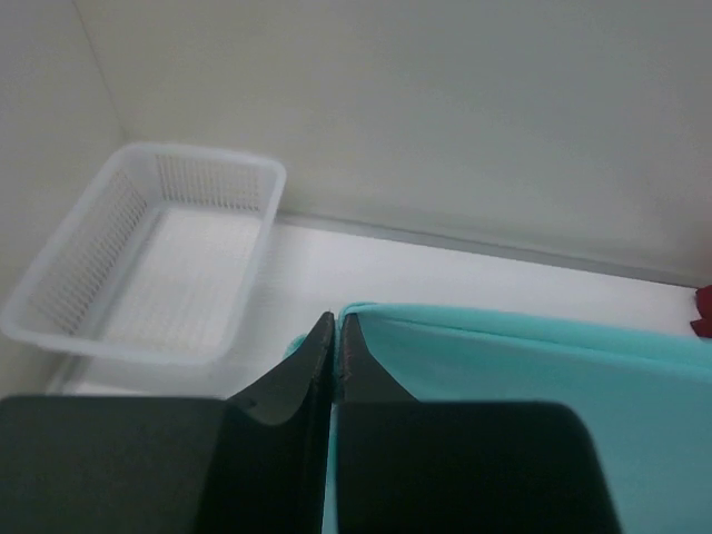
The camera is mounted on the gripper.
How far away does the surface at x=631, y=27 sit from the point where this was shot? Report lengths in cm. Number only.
46
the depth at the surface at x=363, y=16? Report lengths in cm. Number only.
49
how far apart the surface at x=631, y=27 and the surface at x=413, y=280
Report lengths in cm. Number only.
39
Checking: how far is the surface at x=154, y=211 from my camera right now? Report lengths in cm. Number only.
66
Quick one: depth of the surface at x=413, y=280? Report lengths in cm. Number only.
64
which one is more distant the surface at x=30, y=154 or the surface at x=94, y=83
surface at x=94, y=83
